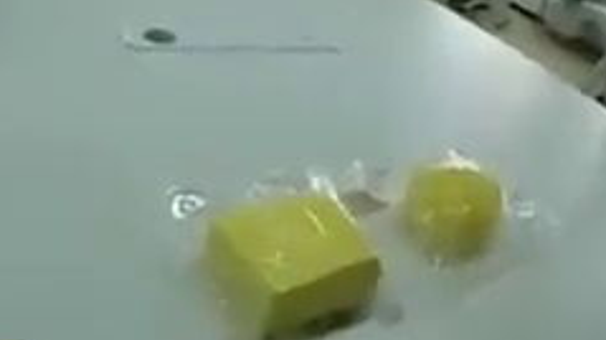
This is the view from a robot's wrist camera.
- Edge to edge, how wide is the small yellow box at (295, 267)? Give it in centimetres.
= 9
